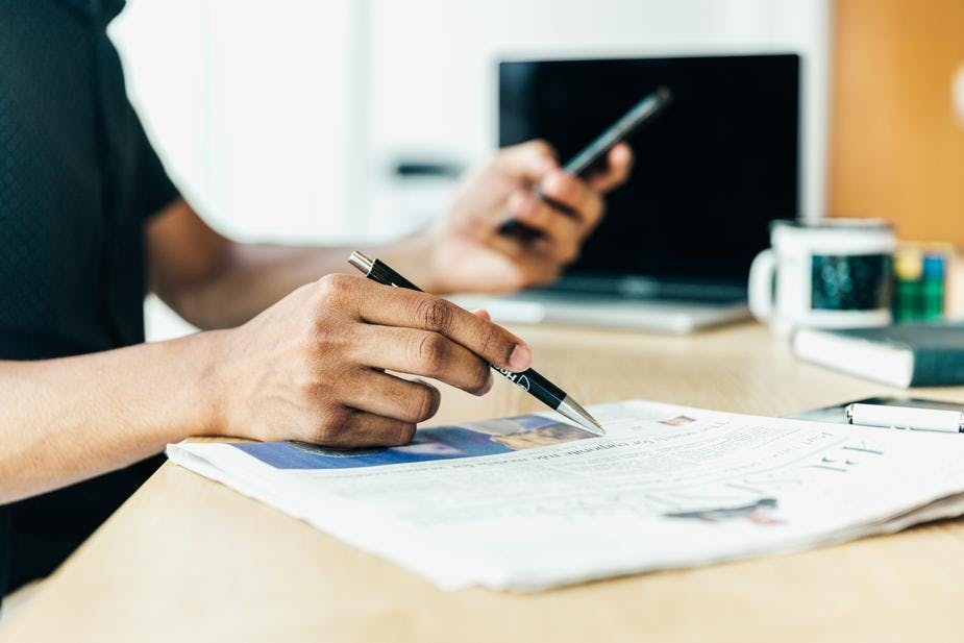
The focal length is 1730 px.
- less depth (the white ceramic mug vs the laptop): white ceramic mug
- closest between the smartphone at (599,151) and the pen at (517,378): pen
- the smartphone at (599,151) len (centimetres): 15
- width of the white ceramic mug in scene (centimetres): 10
